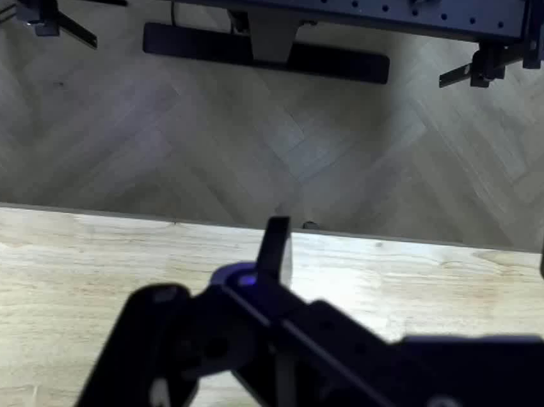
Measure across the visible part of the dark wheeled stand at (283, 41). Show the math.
Actual size ~ 60.1 cm
Edge pixels: (148, 23), (380, 54)
Size in the image = sqrt((380 - 148)**2 + (54 - 23)**2) = 234 px
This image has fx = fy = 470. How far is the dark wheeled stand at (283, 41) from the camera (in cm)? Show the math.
Distance from the camera = focal length * actual size / size in the image = 470 * 60.1 / 234 = 120.7 cm
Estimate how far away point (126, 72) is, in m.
1.20
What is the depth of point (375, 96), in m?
1.30
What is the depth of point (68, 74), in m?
1.17
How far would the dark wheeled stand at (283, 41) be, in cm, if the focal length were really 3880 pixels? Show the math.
Distance from the camera = focal length * actual size / size in the image = 3880 * 60.1 / 234 = 996.5 cm
